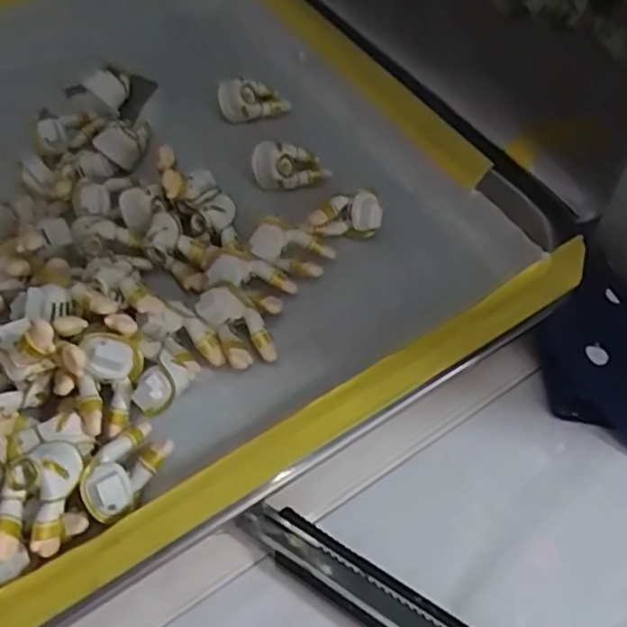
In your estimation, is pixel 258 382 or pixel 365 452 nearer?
pixel 365 452

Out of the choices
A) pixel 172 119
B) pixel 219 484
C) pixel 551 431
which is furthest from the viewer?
pixel 172 119

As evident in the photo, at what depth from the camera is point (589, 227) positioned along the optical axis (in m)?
0.23

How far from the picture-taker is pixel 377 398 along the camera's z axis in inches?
7.63

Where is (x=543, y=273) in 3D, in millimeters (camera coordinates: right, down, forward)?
(79, -14, 218)

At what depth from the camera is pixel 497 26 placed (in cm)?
31.1

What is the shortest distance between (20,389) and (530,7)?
282mm

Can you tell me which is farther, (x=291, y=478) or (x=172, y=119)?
(x=172, y=119)

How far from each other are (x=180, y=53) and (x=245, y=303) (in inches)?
9.39

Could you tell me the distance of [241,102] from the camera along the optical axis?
28.9cm

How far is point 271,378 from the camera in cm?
22.3

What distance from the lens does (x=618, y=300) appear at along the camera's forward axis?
0.728 ft

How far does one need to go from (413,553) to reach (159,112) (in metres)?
0.25

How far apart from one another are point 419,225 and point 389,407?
9.0cm

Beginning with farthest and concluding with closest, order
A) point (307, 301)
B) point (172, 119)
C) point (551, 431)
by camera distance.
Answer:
1. point (172, 119)
2. point (307, 301)
3. point (551, 431)

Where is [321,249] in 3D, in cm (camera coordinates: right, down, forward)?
(0.3, -2.4, 24.0)

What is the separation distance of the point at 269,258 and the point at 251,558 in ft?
0.35

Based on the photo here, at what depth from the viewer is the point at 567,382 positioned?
212mm

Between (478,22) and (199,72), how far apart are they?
0.21 metres

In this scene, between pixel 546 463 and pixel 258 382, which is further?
pixel 258 382

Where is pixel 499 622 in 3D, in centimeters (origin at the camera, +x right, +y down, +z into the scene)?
(5.2, 8.6, 17.7)

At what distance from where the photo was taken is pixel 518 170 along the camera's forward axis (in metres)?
0.26

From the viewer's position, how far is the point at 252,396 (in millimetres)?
220
